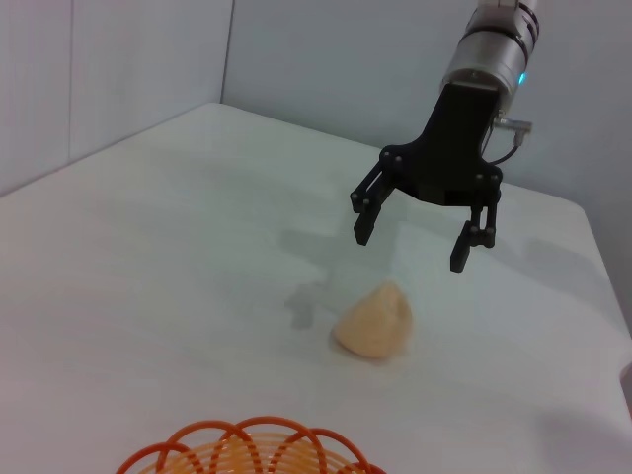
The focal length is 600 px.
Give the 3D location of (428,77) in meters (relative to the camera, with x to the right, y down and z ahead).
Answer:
(0.170, -0.233, 0.866)

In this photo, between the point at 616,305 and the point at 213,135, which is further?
the point at 213,135

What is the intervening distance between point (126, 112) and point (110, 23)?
11.1cm

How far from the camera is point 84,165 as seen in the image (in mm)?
648

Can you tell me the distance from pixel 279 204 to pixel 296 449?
13.48 inches

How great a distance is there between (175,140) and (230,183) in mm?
128

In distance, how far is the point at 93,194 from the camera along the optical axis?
600 millimetres

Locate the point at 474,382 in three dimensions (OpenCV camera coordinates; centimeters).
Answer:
(12.7, 11.0, 46.7)

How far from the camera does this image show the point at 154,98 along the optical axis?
75.7cm

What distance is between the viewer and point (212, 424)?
0.38 meters

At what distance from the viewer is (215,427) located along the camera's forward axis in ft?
1.23

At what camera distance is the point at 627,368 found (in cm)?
53.5

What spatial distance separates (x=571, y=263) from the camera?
69.9 centimetres

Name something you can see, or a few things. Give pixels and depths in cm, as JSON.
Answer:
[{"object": "pastry", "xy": [376, 321], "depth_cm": 46.6}]

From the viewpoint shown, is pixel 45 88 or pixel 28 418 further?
pixel 45 88

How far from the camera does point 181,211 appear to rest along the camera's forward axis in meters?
0.60

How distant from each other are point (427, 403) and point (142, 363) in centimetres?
20.1

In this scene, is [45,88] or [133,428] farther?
[45,88]
